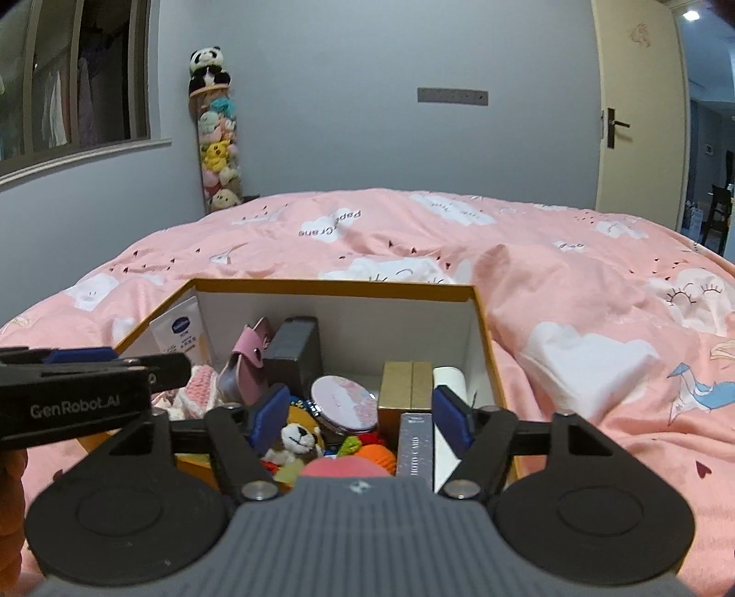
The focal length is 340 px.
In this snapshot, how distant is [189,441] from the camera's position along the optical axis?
0.254ft

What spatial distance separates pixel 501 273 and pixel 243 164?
7.275 feet

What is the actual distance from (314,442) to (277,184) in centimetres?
222.1

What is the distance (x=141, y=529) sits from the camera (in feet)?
0.128

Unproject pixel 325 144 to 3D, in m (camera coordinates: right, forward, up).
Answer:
(-0.227, 2.014, 1.051)

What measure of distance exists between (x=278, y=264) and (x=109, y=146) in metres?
1.496

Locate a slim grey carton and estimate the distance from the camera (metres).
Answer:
(416, 448), 0.225 metres

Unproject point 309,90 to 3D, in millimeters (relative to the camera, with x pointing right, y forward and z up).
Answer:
(-331, 1851, 1386)

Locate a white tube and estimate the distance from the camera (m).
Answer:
[182,338], 0.306 m

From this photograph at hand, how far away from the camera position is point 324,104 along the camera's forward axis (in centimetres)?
188.6

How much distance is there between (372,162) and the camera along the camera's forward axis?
202.9 cm

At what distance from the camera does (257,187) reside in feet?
7.266

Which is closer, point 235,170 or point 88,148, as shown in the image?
point 88,148

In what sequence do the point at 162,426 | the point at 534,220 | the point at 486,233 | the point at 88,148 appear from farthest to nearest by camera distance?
1. the point at 88,148
2. the point at 534,220
3. the point at 486,233
4. the point at 162,426

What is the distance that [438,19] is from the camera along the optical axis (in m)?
1.502

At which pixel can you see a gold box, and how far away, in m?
[407, 391], 0.272 m

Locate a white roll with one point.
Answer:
[453, 384]

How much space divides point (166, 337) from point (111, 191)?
1623 mm

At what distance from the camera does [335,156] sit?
6.711ft

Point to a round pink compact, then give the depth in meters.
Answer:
(345, 404), 0.302 meters

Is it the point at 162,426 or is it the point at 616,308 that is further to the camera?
the point at 616,308

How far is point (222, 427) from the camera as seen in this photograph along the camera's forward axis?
0.080 meters
